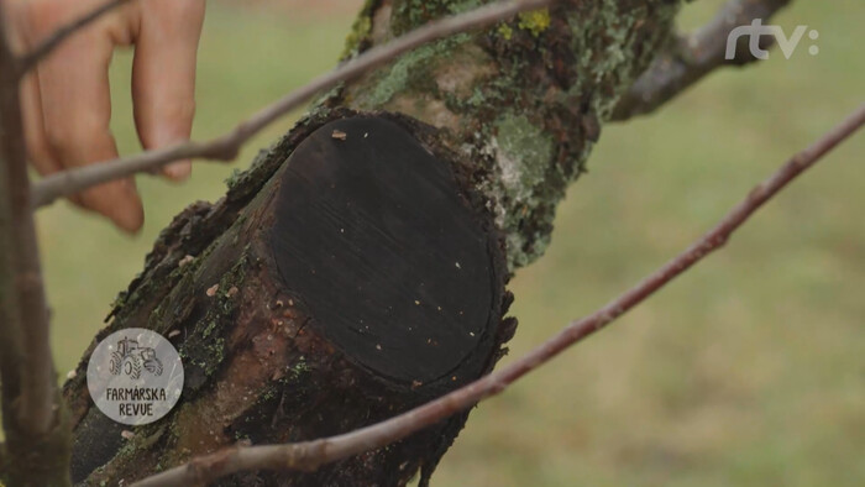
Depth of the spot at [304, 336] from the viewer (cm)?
Roughly 58.5 centimetres
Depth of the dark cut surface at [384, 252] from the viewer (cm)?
Roughly 59.8 centimetres
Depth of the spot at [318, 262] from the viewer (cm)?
Roughly 58.7 centimetres
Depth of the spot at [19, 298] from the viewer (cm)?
Roughly 46.2 centimetres
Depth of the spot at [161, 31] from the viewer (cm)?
Roughly 55.5 centimetres
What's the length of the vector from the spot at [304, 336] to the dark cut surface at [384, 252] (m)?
Roughly 0.043 metres
